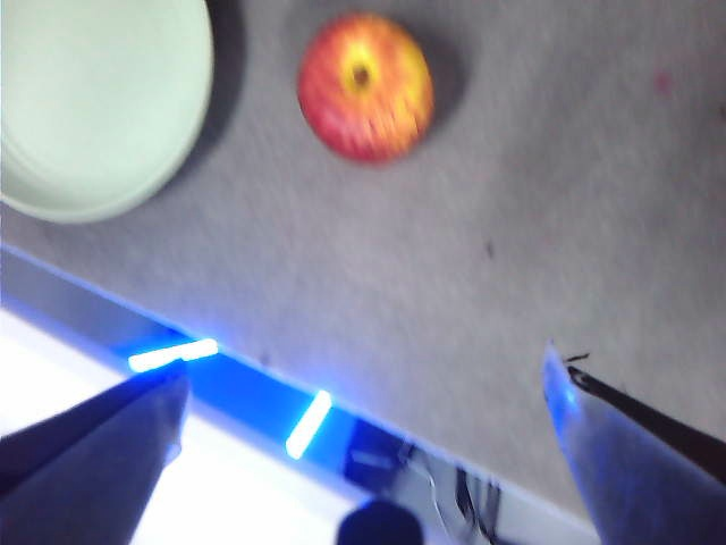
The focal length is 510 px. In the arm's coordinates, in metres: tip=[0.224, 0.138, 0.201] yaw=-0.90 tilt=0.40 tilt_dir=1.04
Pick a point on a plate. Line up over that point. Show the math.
Plate: at (107, 78)
Going straight down, the gripper lands at: (415, 312)
Error right in the image ≈ -0.205 m
Error up in the image ≈ 0.151 m
Image right, in the arm's axes = (cos(yaw), sin(yaw)) = (cos(-0.90), sin(-0.90)) = (0.622, -0.783)
Image up, in the arm's axes = (-sin(yaw), cos(yaw)) = (0.783, 0.622)
Move = error right * image right + error up * image up = -0.205 * (0.622, -0.783) + 0.151 * (0.783, 0.622) = (-0.009, 0.254) m
Target = tip + move = (0.224, 0.138) + (-0.009, 0.254) = (0.215, 0.392) m
Length of the move = sqrt((-0.009)^2 + 0.254^2) = 0.254 m
Lined up already (within 0.02 m)? 0.254 >= 0.02, so no
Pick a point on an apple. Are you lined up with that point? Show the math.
Apple: at (364, 78)
Going straight down, the gripper lands at: (415, 312)
Error right in the image ≈ -0.024 m
Error up in the image ≈ 0.125 m
Image right, in the arm's axes = (cos(yaw), sin(yaw)) = (cos(-0.90), sin(-0.90)) = (0.622, -0.783)
Image up, in the arm's axes = (-sin(yaw), cos(yaw)) = (0.783, 0.622)
Move = error right * image right + error up * image up = -0.024 * (0.622, -0.783) + 0.125 * (0.783, 0.622) = (0.083, 0.097) m
Target = tip + move = (0.224, 0.138) + (0.083, 0.097) = (0.307, 0.235) m
Length of the move = sqrt(0.083^2 + 0.097^2) = 0.128 m
Lined up (within 0.02 m)? 0.128 >= 0.02, so no
